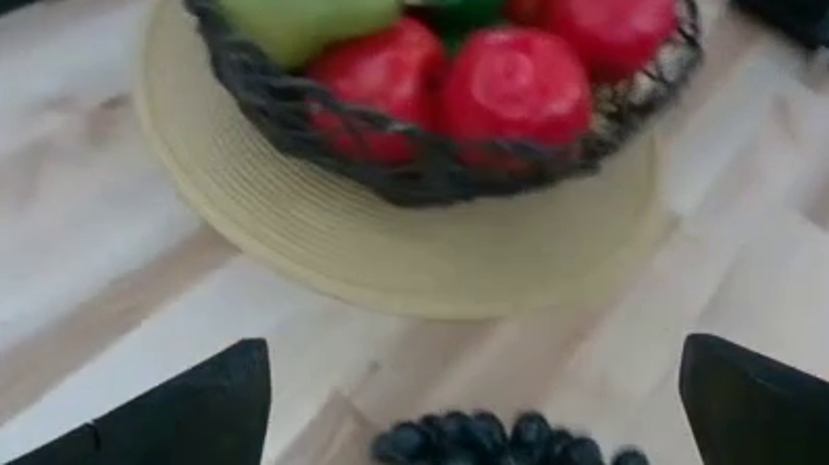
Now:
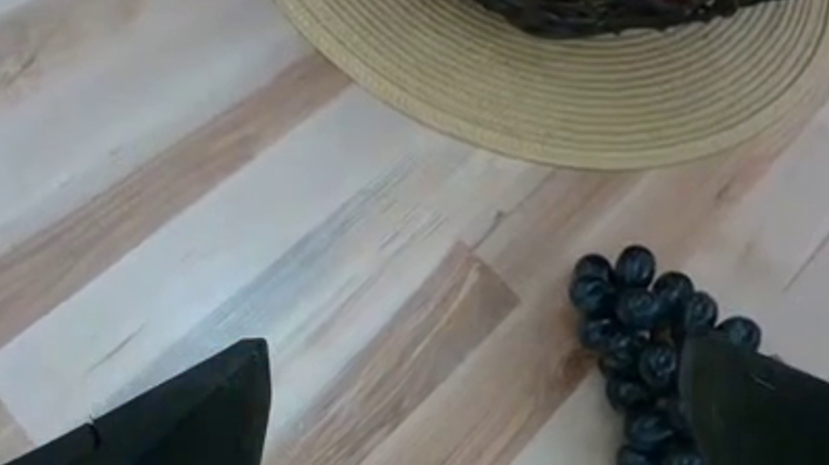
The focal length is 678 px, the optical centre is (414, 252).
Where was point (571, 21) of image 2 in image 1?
[427, 195]
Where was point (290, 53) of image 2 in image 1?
[181, 228]
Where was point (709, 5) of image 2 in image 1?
[532, 180]
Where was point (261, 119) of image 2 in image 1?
[152, 287]
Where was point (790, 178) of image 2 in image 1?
[632, 319]
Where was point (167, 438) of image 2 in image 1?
on the gripper
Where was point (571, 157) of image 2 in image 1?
[438, 310]
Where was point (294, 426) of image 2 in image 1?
out of view
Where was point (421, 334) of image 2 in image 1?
out of view
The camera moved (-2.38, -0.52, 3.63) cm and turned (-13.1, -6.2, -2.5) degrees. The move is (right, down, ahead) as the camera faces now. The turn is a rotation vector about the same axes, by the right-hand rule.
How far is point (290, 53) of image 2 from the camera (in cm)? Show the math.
Match in image 1: (181, 228)
Lens distortion: small
Corrected for the turn = (181, 228) rotated by (13.1, 6.2, 2.5) degrees = (258, 63)
Parallax in x = 258 - 290 = -32 px
Pixels from centre = 258 - 414 = -156 px
Depth = (focal length · move right - pixels from centre · move ahead) / parallax = (678 · (-2.38) - (-156) · 3.63) / (-32) = (-1613.64 - (-566.28)) / (-32) = -1047.36 / (-32) = 32.7 cm
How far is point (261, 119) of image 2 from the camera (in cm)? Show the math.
Match in image 1: (152, 287)
Lens distortion: small
Corrected for the turn = (152, 287) rotated by (13.1, 6.2, 2.5) degrees = (232, 122)
Parallax in x = 232 - 261 = -29 px
Pixels from centre = 232 - 414 = -182 px
Depth = (focal length · move right - pixels from centre · move ahead) / parallax = (678 · (-2.38) - (-182) · 3.63) / (-29) = (-1613.64 - (-660.66)) / (-29) = -952.98 / (-29) = 32.9 cm
